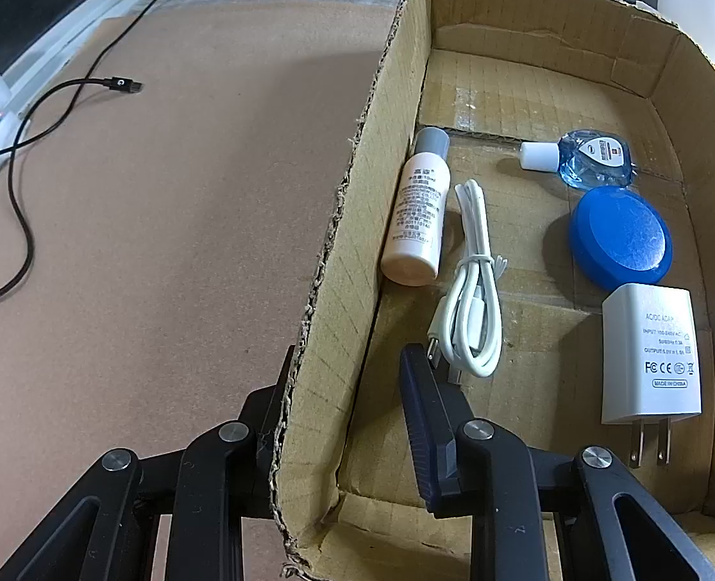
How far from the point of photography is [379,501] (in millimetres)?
115

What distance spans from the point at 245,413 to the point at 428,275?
75 mm

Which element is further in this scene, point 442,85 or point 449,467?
point 442,85

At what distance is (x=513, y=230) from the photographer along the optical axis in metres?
0.153

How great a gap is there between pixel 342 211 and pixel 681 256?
0.549 ft

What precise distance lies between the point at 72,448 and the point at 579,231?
0.230 m

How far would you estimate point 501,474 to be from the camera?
68 mm

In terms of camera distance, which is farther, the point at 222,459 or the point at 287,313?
the point at 287,313

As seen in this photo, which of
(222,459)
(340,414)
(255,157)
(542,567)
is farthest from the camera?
(255,157)

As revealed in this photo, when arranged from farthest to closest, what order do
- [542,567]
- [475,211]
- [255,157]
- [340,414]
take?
[255,157] > [475,211] > [340,414] > [542,567]

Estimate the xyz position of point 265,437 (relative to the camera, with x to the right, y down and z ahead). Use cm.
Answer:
(-2.0, 3.2, 8.0)

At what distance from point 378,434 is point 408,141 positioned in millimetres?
118

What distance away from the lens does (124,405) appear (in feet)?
0.447

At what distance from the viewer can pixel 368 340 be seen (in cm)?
13.4

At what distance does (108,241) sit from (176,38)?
201 millimetres

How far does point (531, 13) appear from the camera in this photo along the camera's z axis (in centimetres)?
17.2

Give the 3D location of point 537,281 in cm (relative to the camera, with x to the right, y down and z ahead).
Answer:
(7.0, -0.2, 14.2)

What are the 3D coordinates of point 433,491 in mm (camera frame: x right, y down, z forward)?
(15, 42, 73)

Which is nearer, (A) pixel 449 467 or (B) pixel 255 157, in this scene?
(A) pixel 449 467

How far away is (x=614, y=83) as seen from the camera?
0.615 ft

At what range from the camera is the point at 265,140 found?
189 mm

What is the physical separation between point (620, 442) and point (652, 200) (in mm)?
121

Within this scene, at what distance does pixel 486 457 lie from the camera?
73mm
